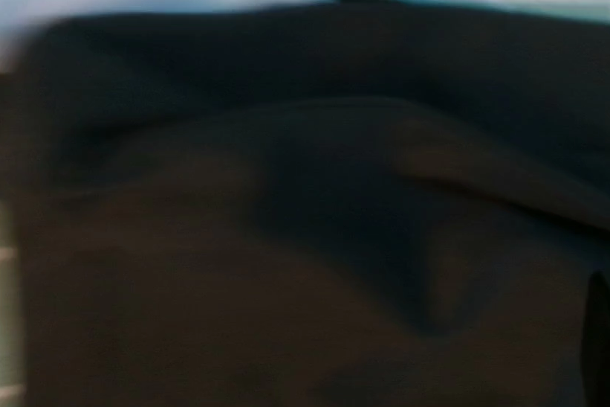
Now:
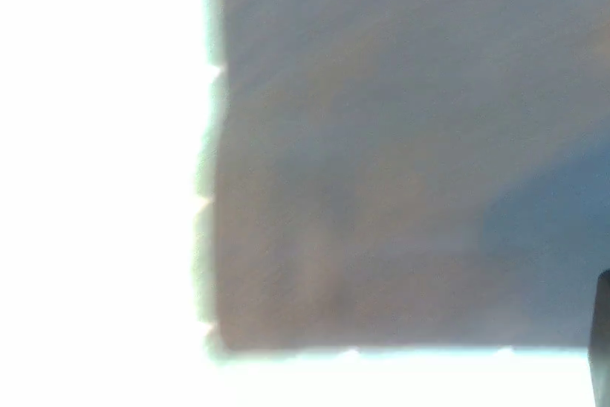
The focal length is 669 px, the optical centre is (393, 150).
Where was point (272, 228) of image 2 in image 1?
out of view
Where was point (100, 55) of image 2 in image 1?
out of view
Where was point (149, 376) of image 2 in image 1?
out of view
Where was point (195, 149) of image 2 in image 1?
out of view
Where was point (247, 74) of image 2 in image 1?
out of view
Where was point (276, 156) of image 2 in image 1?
out of view
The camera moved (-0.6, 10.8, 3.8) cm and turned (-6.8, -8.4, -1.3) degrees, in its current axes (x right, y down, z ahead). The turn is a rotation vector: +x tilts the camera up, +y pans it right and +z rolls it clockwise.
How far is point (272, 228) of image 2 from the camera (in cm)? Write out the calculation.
Same point in image 1: out of view, so can't triangulate
Depth by eye ≈ 19.5 cm
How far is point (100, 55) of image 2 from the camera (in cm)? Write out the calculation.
Same point in image 1: out of view, so can't triangulate
Depth by eye ≈ 18.6 cm
